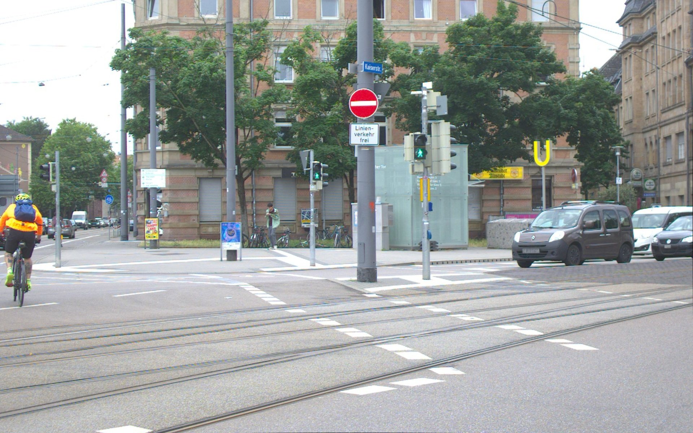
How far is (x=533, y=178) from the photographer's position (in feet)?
226

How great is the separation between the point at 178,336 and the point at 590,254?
2073cm

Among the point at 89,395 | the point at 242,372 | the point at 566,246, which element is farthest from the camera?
the point at 566,246

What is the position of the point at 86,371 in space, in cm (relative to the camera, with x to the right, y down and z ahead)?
(-231, 142, 1109)

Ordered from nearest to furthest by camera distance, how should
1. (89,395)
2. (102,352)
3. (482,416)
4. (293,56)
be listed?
1. (482,416)
2. (89,395)
3. (102,352)
4. (293,56)

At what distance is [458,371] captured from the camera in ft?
36.5

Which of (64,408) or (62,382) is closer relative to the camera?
(64,408)

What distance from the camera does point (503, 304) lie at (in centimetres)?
1940

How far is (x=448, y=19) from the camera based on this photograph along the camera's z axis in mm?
68450

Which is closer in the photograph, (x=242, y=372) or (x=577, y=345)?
(x=242, y=372)

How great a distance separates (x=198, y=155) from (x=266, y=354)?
54787mm

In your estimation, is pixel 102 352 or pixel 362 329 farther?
pixel 362 329

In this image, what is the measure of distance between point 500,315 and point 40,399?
8.98m

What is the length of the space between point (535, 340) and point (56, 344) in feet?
17.3

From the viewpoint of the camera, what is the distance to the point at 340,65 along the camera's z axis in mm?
57773

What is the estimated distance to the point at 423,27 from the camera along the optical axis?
6830 centimetres

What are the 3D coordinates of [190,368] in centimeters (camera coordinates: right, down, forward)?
(-141, 143, 1137)

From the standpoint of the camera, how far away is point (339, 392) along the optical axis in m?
9.86

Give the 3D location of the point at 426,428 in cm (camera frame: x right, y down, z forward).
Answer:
(55, 144, 830)

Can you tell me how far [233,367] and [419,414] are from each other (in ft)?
9.95

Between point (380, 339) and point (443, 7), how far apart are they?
56.3m

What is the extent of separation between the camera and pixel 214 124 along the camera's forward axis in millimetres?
58371

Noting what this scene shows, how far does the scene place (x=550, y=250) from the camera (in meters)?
33.0
